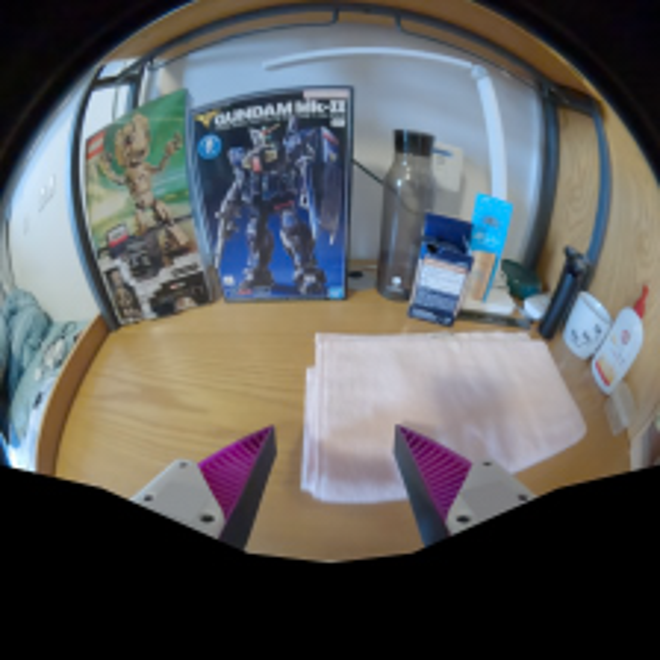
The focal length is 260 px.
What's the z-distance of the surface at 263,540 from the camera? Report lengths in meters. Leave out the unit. 0.148
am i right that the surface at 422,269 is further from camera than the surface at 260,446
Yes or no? Yes
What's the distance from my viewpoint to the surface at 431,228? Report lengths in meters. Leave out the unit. 0.302
